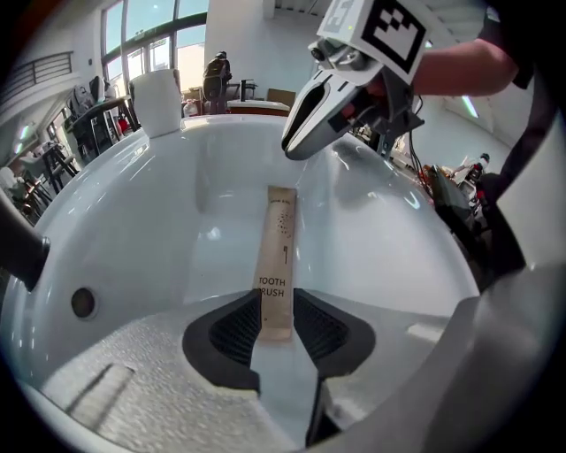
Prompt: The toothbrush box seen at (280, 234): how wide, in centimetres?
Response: roughly 4.2 cm

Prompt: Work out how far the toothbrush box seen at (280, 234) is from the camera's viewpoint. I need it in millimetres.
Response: roughly 177 mm

